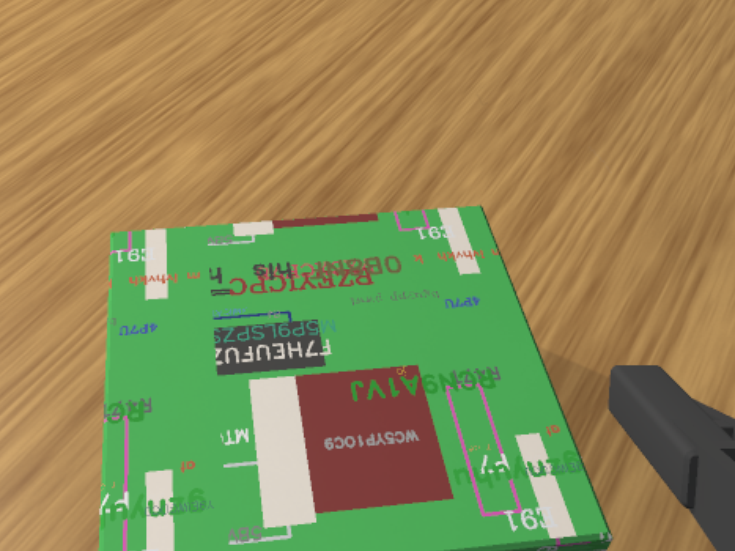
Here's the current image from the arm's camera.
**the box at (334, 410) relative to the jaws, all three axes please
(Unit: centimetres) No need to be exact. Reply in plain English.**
About 1 cm to the right, 2 cm down and 3 cm forward.

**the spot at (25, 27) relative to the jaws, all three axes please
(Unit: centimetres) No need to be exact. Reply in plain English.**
About 10 cm to the left, 5 cm up and 21 cm forward.

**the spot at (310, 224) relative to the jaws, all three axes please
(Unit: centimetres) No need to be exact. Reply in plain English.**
About 0 cm to the right, 1 cm up and 8 cm forward.

